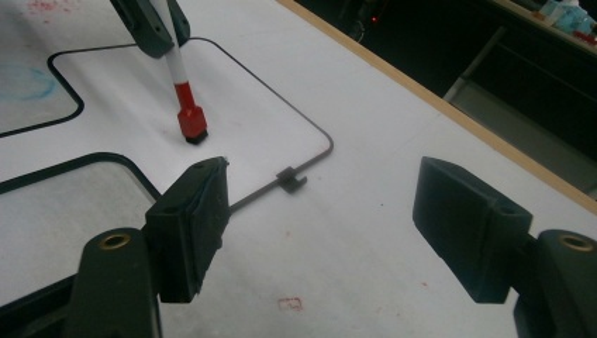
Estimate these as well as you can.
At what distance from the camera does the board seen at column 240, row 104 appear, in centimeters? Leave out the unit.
27.9
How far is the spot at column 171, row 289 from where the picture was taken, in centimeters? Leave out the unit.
7.0
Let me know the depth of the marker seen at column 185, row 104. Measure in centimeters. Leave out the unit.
20.9
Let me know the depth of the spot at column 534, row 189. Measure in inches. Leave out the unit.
13.7
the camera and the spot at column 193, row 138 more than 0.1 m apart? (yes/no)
yes
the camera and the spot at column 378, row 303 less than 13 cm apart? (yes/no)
no
